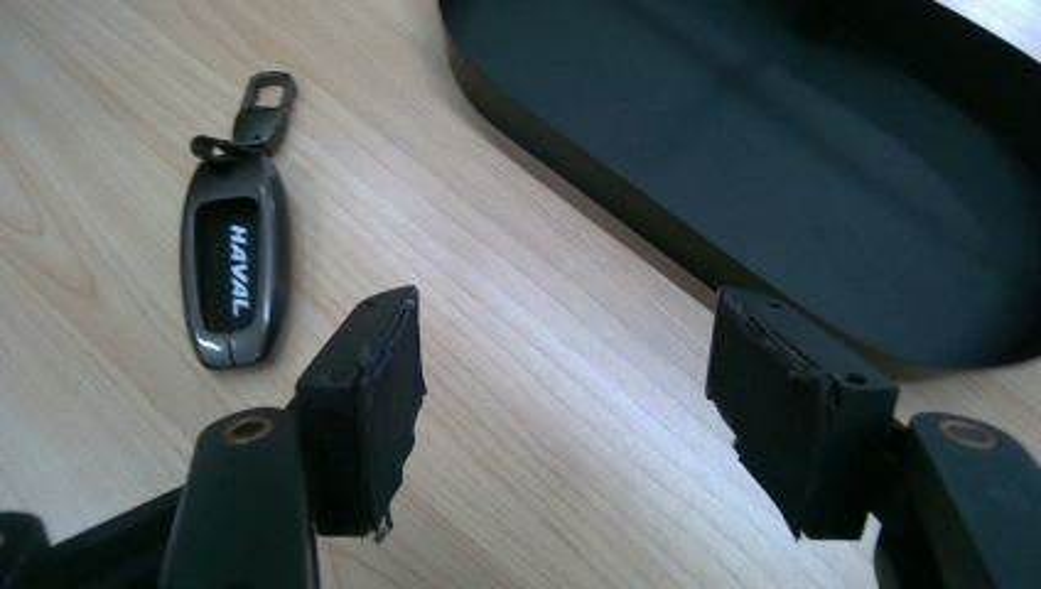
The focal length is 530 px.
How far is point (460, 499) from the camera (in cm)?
18.9
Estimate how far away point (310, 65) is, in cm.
25.1
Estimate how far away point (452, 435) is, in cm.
19.6
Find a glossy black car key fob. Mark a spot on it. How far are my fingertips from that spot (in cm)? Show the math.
Where the fingertips would meet: pixel (561, 335), depth ≈ 11.2 cm
Glossy black car key fob: pixel (232, 227), depth ≈ 20.4 cm
Forward = object depth - fingertip depth = 20.4 - 11.2 = 9.2 cm
Right of the fingertips ≈ -11.9 cm
Down from the fingertips ≈ -3.5 cm
Straight-line distance = √(forward² + right² + down²) = √(9.2² + (-11.9)² + (-3.5)²) = 15.4 cm
